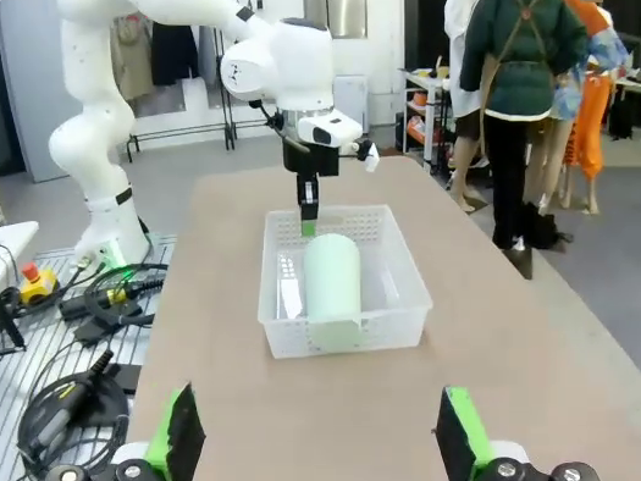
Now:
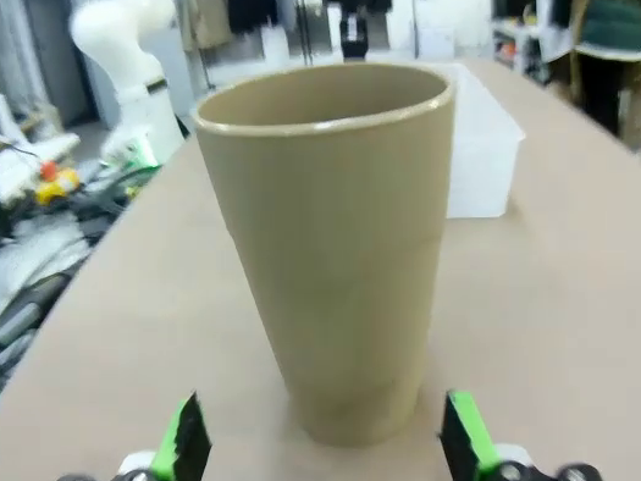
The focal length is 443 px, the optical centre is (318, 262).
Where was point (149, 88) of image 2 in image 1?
[117, 198]
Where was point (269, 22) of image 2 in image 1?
[190, 74]
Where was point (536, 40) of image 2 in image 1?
[447, 92]
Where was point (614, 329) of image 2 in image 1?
[489, 422]
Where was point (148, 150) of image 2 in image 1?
[118, 253]
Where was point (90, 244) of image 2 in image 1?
[88, 347]
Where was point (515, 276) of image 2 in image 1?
[429, 393]
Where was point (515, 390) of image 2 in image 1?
[432, 465]
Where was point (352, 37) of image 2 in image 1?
[308, 200]
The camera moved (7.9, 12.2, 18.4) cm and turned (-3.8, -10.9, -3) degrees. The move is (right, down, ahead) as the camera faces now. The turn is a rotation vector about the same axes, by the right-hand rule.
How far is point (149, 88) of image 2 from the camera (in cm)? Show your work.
In image 1: (117, 198)
Lens distortion: too large to triangulate
Estimated depth ~ 79.7 cm
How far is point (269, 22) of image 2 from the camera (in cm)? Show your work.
In image 1: (190, 74)
Lens distortion: too large to triangulate
Estimated depth ~ 339.2 cm
